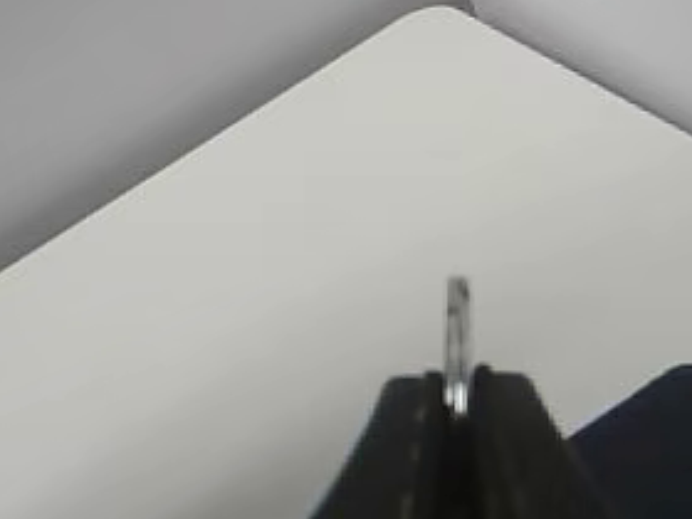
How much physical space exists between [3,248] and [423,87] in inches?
10.67

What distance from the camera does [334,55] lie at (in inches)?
31.15

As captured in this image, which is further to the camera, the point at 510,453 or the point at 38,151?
the point at 38,151

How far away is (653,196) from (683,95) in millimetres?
57

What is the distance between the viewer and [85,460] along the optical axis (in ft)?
1.92

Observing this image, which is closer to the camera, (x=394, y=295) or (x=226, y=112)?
(x=394, y=295)

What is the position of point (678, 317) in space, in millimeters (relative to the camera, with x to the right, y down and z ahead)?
(140, 25, 502)

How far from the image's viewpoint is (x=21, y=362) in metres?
0.66

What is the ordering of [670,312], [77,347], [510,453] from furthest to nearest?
[77,347] → [670,312] → [510,453]

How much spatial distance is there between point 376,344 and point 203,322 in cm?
10.7

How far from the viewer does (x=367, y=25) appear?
2.593 ft

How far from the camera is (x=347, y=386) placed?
551 mm

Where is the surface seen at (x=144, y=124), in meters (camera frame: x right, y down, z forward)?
(-0.123, -0.083, 0.758)

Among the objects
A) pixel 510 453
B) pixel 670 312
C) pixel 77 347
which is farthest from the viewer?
pixel 77 347

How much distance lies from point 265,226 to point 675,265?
238 mm

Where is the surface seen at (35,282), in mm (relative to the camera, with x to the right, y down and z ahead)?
(-175, 13, 714)

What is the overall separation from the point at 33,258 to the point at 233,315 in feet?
0.56

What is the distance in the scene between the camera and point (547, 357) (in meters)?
0.52

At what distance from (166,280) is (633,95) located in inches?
10.62

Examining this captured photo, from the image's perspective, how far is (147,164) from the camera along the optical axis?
0.77 metres

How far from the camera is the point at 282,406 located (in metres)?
0.56

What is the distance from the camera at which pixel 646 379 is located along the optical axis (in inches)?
19.09
